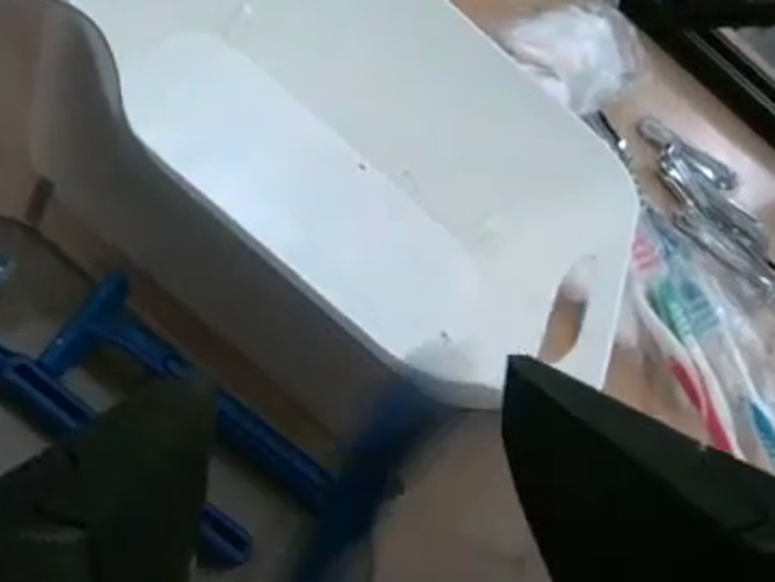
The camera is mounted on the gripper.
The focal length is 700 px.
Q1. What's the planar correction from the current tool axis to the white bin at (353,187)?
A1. Move the gripper 1.7 centimeters to the right and 2.1 centimeters down.

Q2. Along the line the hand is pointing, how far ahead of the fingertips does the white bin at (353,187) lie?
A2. Estimated 20.5 centimeters.

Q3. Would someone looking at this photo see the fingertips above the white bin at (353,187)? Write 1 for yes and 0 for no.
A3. 0.

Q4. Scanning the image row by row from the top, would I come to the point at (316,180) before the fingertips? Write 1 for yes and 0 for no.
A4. 1.

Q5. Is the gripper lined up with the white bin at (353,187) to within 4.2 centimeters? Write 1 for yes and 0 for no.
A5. 1

